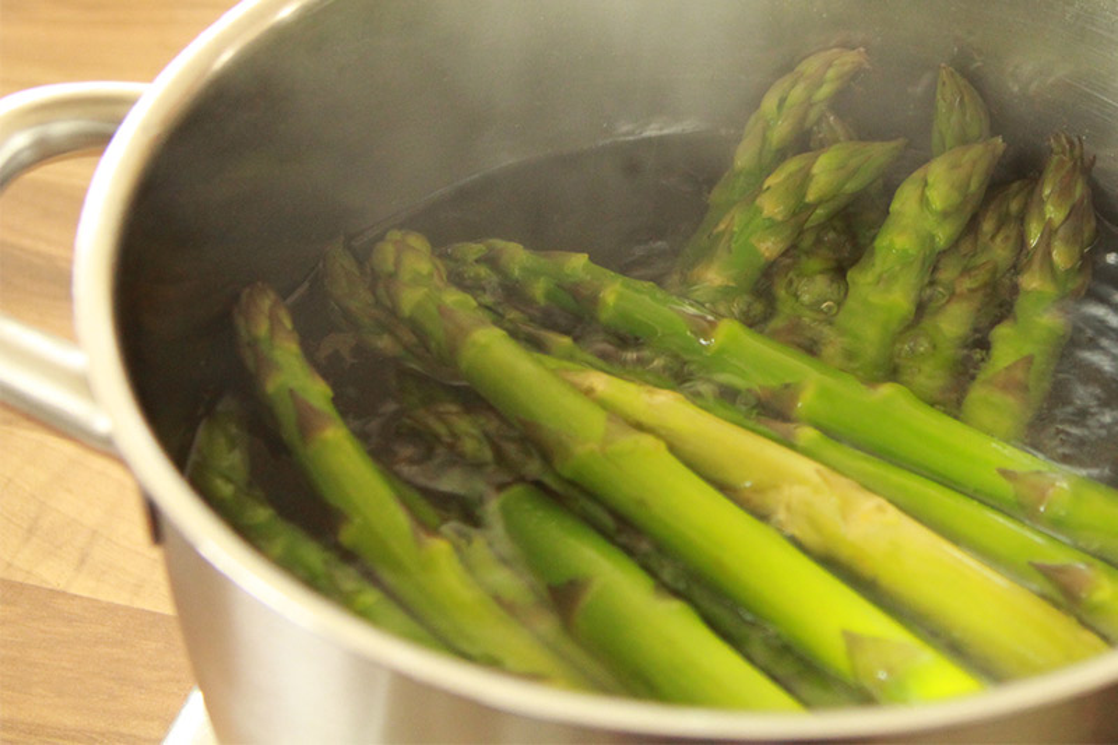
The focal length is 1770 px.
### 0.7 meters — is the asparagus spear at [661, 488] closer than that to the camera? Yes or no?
Yes

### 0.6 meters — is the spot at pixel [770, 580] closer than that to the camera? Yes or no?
Yes

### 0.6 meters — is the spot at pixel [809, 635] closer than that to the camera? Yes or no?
Yes

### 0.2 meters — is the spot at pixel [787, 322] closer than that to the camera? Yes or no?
No

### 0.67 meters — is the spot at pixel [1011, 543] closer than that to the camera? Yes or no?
Yes

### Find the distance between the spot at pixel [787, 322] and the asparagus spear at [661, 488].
Around 76 millimeters.

